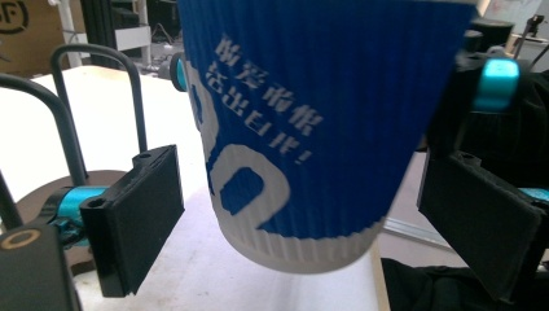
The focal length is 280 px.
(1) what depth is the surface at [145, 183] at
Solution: 0.096 metres from the camera.
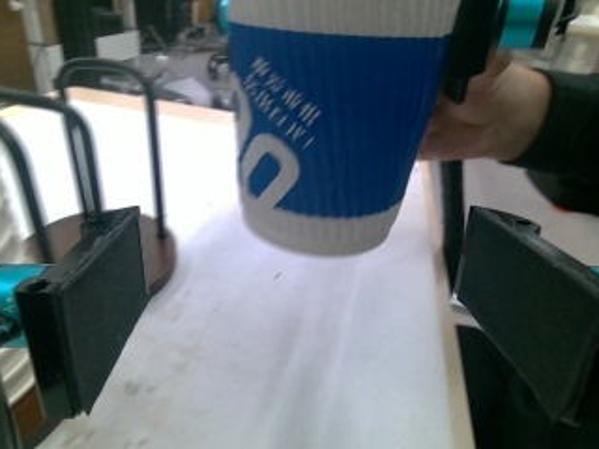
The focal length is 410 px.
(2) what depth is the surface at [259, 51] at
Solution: 0.107 metres from the camera.
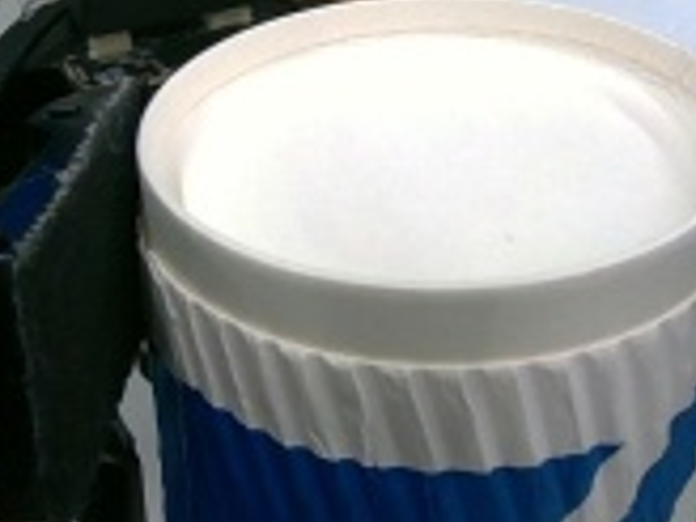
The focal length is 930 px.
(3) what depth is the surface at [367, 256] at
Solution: 0.078 metres from the camera.
